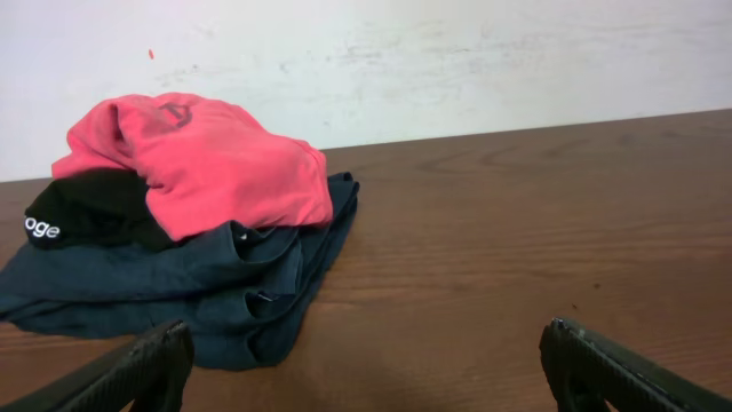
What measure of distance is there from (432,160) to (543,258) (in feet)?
0.795

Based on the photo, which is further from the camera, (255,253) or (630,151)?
(630,151)

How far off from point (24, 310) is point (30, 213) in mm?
79

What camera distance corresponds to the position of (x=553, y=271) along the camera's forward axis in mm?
351

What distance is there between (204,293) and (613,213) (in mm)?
438

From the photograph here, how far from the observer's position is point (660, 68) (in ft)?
2.086

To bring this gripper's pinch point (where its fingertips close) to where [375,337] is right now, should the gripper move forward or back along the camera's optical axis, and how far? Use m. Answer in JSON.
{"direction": "forward", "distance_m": 0.202}

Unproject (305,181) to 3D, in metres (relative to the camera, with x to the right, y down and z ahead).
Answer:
(-0.061, -0.025, 0.364)

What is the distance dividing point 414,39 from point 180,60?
1.108 ft

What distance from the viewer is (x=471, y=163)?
1.820ft

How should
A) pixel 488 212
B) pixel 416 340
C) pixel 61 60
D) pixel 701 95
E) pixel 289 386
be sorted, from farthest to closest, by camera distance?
pixel 701 95
pixel 61 60
pixel 488 212
pixel 416 340
pixel 289 386

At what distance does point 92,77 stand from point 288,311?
18.50 inches

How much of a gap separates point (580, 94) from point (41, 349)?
2.571 feet

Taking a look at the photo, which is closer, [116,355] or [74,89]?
[116,355]

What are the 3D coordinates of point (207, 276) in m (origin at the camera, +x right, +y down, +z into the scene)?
(-0.111, 0.048, 0.255)

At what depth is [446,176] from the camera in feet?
1.704

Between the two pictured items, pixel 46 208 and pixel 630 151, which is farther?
pixel 630 151

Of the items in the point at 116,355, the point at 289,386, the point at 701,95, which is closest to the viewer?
the point at 116,355

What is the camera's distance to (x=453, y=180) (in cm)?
51.2

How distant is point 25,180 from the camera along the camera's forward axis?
57.2cm

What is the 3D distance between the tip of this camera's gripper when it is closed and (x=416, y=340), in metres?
0.214

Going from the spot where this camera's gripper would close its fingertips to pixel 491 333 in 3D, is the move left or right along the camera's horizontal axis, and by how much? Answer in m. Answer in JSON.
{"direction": "right", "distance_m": 0.099}

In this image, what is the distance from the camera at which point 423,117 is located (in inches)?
24.32

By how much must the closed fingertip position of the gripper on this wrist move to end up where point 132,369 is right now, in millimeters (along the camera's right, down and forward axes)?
(-45, -2, -24)

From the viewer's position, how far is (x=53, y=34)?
481 mm

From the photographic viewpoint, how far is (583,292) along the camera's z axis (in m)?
0.328

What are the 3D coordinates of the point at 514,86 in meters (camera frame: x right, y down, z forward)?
(0.241, -0.200, 0.613)
